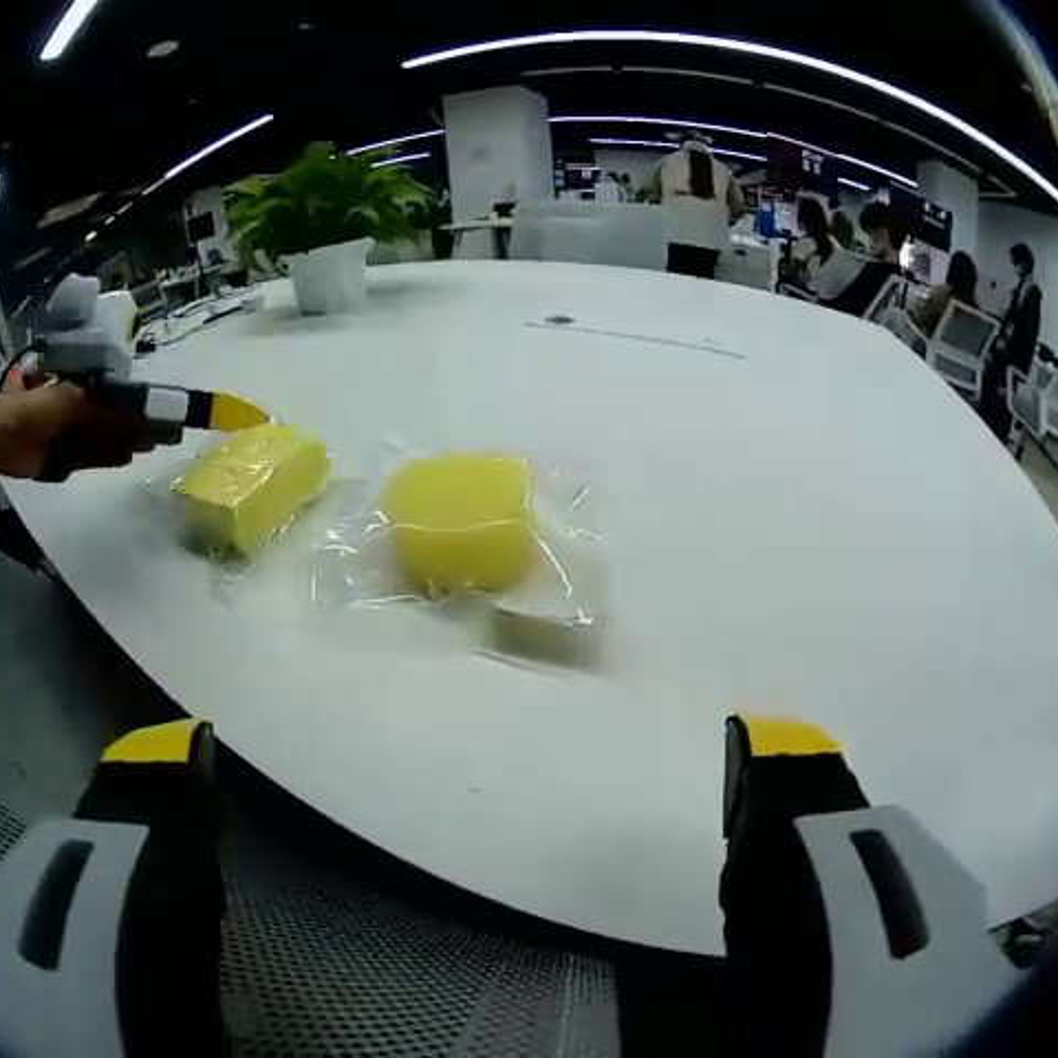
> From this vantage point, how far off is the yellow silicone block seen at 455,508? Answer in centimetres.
Approximately 21.7 cm.
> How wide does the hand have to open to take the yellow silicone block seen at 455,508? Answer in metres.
Close to 0.063 m.
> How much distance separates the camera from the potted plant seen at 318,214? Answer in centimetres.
I'd estimate 61.0 cm.
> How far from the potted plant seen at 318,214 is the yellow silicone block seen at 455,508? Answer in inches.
roughly 26.8 in
